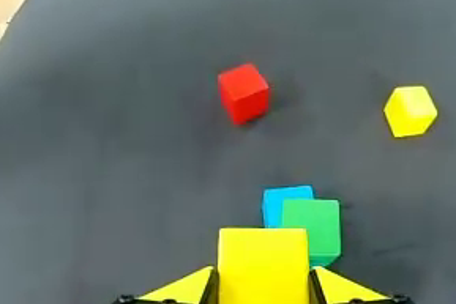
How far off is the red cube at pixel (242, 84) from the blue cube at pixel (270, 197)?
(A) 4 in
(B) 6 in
(A)

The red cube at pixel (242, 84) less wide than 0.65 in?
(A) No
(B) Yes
(A)

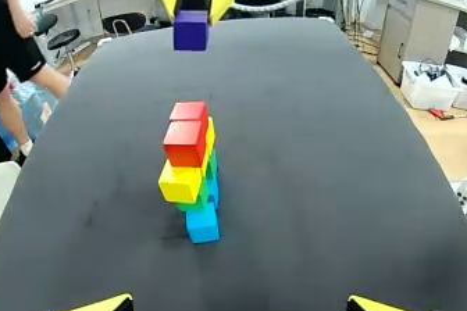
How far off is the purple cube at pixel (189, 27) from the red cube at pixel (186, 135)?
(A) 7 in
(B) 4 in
(B)

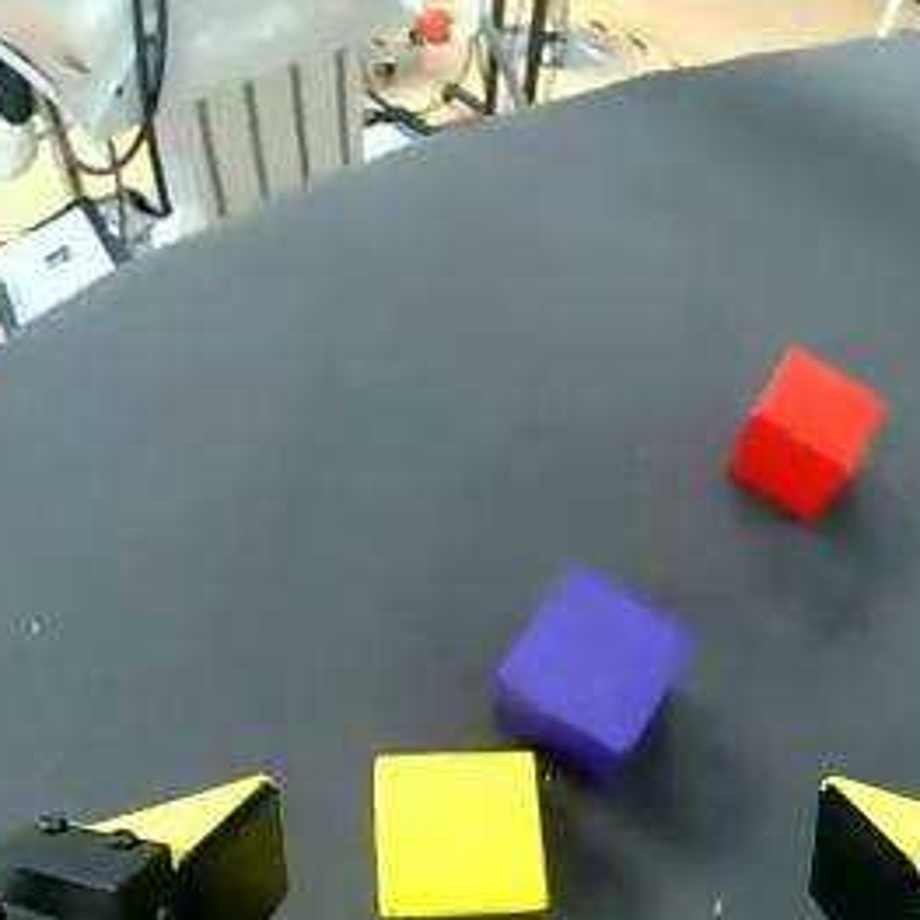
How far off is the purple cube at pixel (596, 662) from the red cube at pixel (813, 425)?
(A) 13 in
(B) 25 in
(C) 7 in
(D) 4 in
(D)

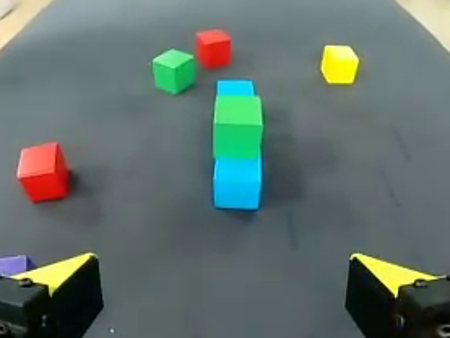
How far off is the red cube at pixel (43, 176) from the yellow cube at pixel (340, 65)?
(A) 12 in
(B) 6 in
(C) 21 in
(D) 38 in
(A)

